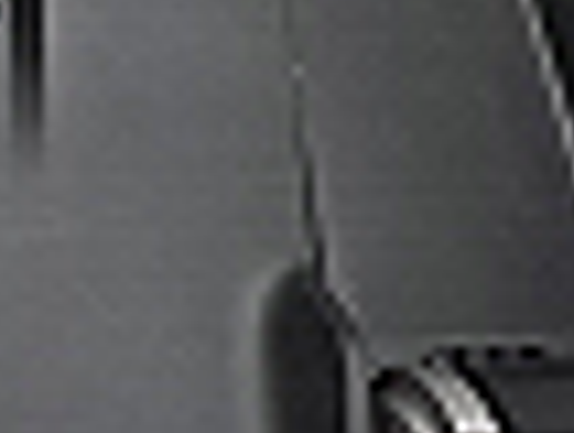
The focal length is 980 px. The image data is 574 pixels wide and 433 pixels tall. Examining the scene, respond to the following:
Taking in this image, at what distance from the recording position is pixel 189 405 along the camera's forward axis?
0.425m

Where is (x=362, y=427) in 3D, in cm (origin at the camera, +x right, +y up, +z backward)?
(3.1, -8.5, -40.2)

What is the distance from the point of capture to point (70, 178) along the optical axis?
0.444m

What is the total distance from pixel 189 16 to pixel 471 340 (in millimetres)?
217

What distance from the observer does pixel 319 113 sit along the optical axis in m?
0.532

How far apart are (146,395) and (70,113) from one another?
13.4 cm

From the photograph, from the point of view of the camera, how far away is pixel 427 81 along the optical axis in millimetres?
565

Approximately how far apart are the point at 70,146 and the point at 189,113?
5.9 centimetres

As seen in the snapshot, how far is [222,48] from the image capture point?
0.485 meters

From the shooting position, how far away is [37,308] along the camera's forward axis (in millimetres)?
424

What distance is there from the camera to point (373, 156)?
53.1 centimetres

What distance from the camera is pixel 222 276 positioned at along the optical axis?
0.447 metres

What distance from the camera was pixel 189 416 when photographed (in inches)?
16.67

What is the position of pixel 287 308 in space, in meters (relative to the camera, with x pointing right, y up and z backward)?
(0.000, -0.041, -0.447)

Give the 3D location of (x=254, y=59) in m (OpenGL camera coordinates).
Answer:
(-0.016, 0.079, -0.488)
